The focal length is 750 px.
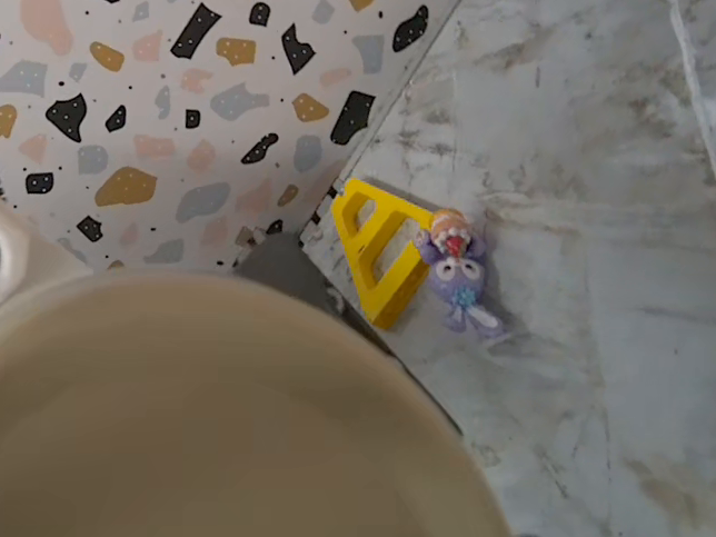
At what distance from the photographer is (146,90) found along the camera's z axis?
2.193 ft

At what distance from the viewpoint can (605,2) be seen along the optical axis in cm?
56.9

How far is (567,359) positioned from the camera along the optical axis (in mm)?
513

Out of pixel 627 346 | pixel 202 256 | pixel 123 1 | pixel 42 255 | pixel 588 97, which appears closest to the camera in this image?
pixel 42 255

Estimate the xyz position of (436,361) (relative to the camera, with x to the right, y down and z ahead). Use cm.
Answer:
(4.9, 5.9, 58.1)

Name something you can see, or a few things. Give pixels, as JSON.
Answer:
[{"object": "beige lid", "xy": [153, 534]}]

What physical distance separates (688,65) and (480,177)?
0.15 meters

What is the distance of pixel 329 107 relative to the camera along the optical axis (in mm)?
765

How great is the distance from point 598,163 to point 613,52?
0.252 ft

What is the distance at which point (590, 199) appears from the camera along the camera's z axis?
0.53m

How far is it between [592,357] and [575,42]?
8.41 inches

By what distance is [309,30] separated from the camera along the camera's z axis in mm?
715

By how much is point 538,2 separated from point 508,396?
28.2cm

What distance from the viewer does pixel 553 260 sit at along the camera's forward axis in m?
0.54

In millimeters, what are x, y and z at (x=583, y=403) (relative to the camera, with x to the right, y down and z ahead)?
(123, 69, 498)

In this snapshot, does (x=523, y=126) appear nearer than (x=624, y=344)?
No

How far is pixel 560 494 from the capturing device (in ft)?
1.61

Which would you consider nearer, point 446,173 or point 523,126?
point 523,126
